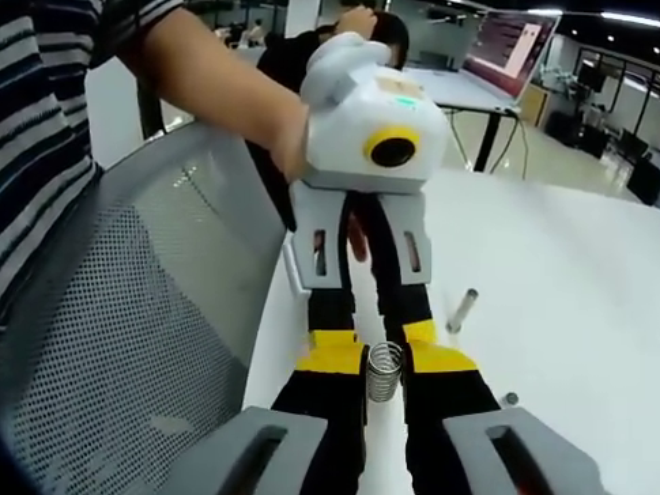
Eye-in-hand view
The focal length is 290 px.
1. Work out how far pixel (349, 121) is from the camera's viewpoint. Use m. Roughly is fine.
About 0.12m
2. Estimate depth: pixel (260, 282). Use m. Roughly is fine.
About 0.33m
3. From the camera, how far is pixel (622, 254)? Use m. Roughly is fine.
About 0.35m
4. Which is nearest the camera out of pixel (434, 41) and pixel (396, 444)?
Pixel (396, 444)
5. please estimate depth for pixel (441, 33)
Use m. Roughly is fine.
About 4.02m
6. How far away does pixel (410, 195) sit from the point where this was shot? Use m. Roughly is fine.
About 0.18m
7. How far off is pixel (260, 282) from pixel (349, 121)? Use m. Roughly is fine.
About 0.25m
